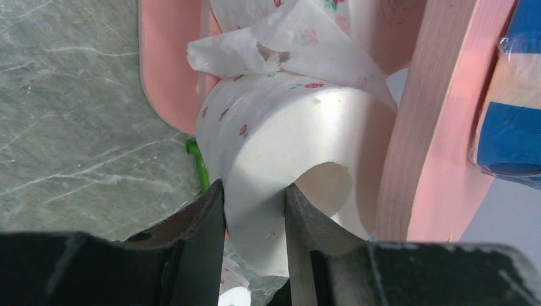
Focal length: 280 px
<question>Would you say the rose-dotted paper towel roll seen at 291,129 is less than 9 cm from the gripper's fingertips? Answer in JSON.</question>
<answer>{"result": true}</answer>
